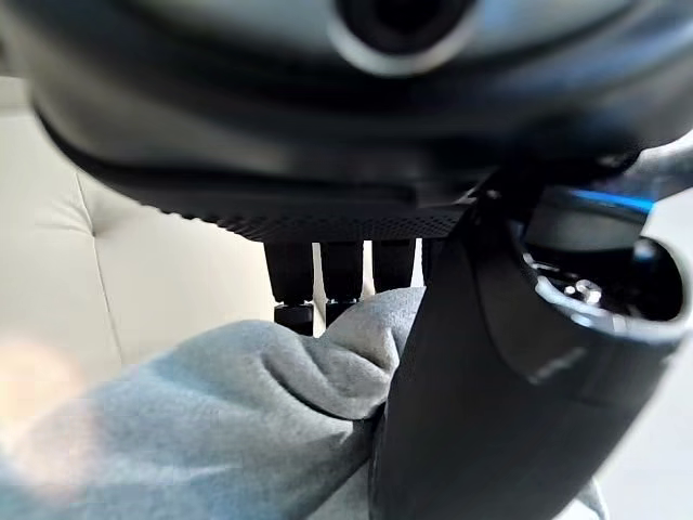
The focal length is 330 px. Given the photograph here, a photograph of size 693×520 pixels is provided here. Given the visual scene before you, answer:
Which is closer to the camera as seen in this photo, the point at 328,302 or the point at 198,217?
the point at 198,217

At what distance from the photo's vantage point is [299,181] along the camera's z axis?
0.065 meters

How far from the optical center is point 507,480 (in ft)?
0.242

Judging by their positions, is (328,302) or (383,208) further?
(328,302)

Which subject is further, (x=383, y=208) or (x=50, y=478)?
(x=50, y=478)

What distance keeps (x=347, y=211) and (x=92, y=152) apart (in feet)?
0.164

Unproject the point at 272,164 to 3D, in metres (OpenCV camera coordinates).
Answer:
(-0.017, -0.020, 0.062)

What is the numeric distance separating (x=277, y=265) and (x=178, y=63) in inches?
2.74

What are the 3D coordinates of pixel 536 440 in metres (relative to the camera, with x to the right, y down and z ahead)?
(0.035, 0.034, 0.066)

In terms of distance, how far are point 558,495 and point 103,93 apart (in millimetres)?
121

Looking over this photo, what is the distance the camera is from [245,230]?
0.271ft

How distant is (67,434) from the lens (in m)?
0.109

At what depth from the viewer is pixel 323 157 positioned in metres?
0.061

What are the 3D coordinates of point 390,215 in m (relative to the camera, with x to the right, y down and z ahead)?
(0.007, -0.014, 0.077)

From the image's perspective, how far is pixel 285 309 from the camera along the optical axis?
120 millimetres

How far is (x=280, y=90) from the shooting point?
0.168ft

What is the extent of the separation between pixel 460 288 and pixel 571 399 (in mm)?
28

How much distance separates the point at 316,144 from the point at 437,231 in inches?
1.62

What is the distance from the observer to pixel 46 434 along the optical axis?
0.355ft

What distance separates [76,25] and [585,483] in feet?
0.422

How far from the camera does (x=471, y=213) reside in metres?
0.068
